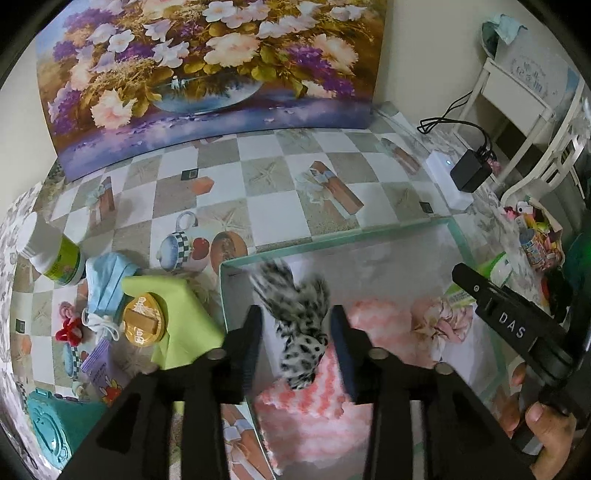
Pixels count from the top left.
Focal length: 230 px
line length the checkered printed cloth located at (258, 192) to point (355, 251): 136 millimeters
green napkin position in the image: (184, 314)
